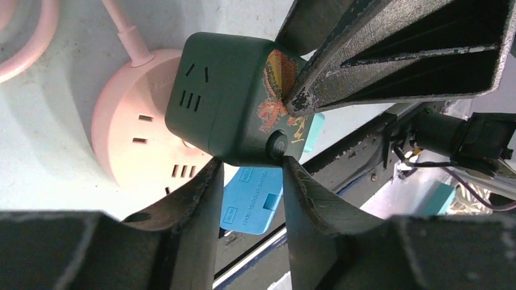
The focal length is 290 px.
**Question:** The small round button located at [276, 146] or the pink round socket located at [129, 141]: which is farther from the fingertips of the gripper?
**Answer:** The pink round socket

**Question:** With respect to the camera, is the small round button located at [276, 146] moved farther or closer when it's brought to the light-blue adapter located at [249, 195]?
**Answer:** Farther

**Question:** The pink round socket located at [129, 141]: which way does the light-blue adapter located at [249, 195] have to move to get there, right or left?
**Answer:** Left

